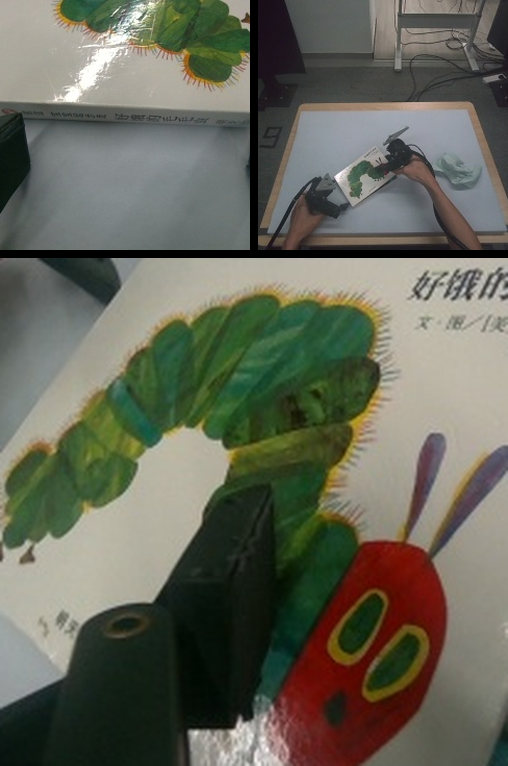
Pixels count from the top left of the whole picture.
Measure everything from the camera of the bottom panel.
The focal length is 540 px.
(1) Straight-line distance, point (371, 387) to the picture book seen at (323, 508)? (Unit: cm) Leave out the unit.
Solution: 2.8
(2) How far would I have to move to get from point (129, 411) to point (359, 347) in a straight line? (Unit: cm) Leave out the unit.
Solution: 8.3
(3) I need to know which of the picture book seen at (323, 508) and point (477, 749) is farther from the camera.
Solution: picture book seen at (323, 508)
(4) How far are point (440, 540) and point (336, 409) from each other? (Unit: cm) Leave out the unit.
Solution: 4.0
(5) Checking: how far is point (205, 303) from my camera right now? (Unit: cm) Leave out the unit.
Solution: 17.5
